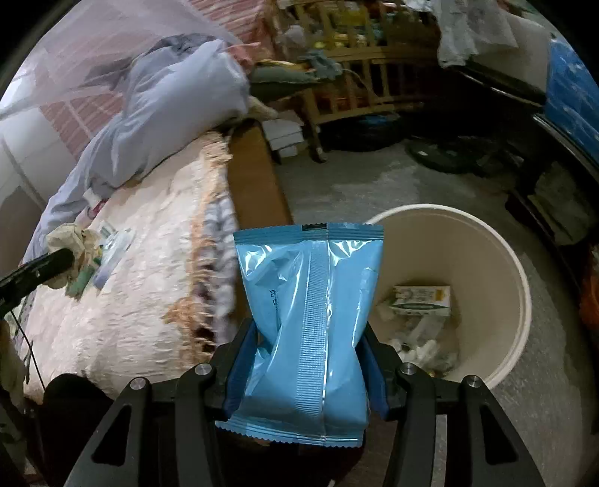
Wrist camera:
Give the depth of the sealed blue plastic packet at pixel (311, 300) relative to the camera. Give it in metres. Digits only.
0.103

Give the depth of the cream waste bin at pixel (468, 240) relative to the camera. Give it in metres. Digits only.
0.279

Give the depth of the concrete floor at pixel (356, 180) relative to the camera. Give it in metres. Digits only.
0.913

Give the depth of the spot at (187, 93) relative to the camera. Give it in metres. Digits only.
0.295

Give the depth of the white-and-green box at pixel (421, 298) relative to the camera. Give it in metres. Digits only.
0.384

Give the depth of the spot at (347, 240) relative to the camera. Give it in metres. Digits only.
0.123

